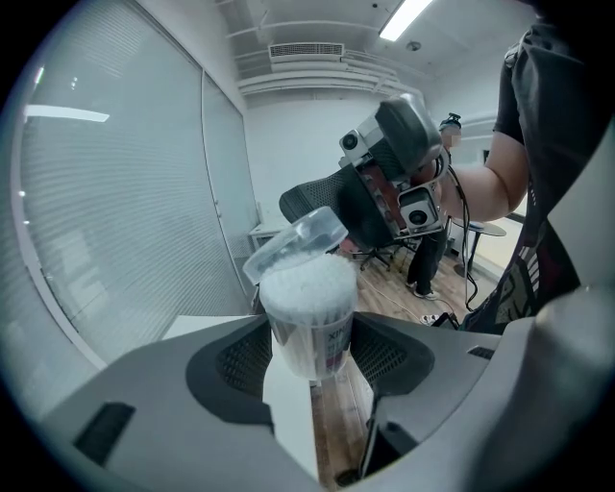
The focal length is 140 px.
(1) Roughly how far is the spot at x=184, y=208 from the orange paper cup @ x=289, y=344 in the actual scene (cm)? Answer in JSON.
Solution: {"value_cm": null}
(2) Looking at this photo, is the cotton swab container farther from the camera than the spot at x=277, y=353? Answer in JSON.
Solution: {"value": false}
